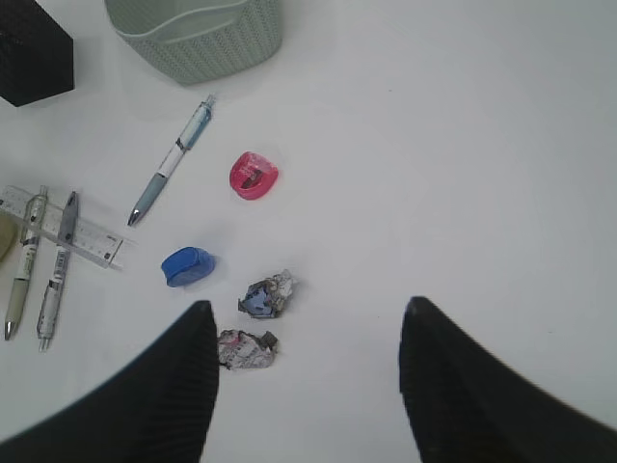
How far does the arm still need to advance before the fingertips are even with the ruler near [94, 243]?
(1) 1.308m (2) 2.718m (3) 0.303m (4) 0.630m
3
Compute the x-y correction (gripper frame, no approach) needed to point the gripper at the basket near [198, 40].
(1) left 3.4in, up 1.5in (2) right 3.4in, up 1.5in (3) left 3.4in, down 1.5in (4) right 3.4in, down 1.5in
1
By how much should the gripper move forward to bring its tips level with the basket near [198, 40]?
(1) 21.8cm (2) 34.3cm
2
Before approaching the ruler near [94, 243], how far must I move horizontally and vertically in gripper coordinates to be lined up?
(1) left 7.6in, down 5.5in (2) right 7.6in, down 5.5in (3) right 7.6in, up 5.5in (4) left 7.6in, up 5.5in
1
